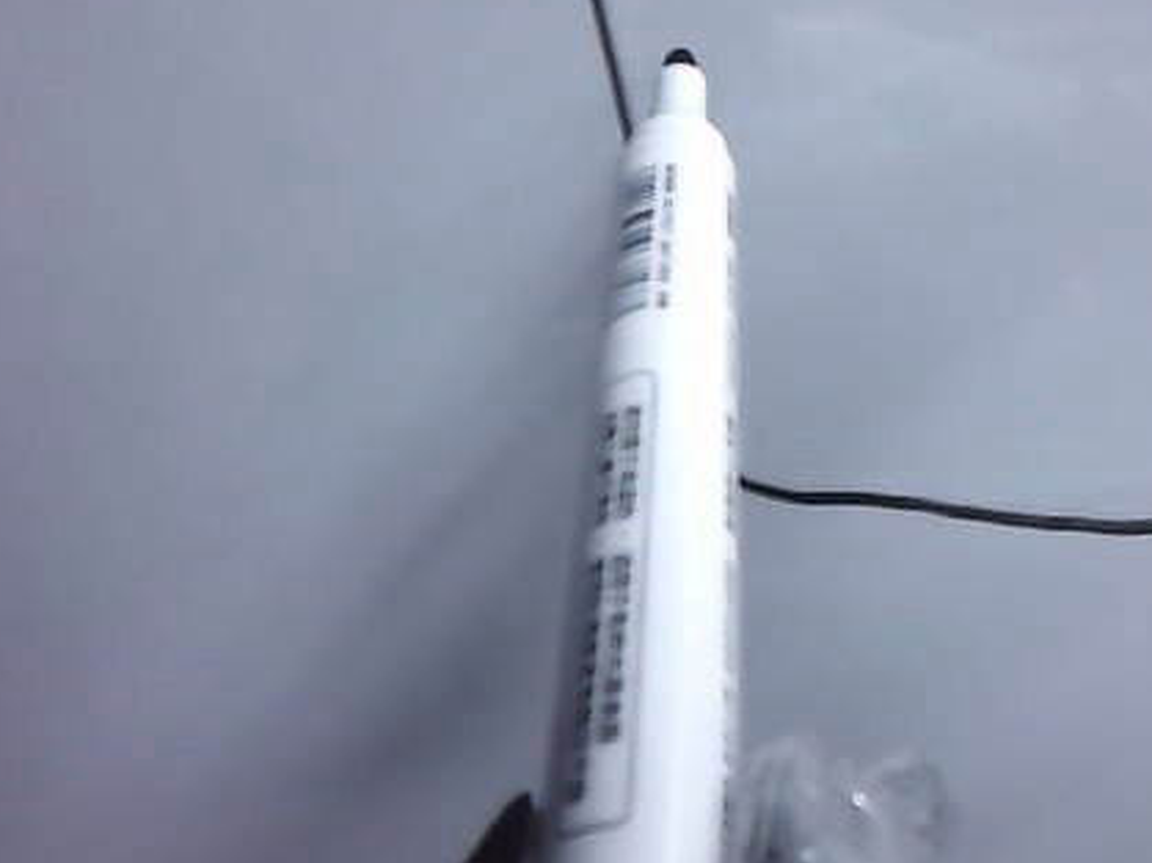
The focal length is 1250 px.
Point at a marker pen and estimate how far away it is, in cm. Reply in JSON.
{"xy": [649, 685], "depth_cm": 9.5}
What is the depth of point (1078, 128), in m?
0.16
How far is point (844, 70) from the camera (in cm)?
16.8
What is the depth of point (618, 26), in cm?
17.3
